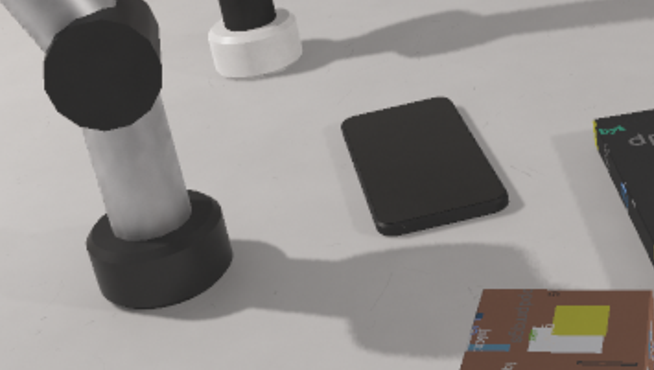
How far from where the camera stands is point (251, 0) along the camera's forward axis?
33.89 inches

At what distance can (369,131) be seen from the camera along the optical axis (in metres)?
0.737

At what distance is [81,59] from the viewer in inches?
21.74

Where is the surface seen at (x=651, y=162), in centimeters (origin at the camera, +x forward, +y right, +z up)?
(61.8, 17.0, 1.2)

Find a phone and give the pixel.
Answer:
[420, 166]

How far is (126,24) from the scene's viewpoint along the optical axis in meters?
0.548

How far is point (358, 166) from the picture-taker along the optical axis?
69.8 centimetres

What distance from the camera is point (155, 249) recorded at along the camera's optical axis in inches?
23.57

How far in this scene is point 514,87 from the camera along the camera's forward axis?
0.775 m

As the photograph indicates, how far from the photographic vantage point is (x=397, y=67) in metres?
0.845

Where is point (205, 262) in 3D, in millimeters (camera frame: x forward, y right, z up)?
(612, -63, -40)
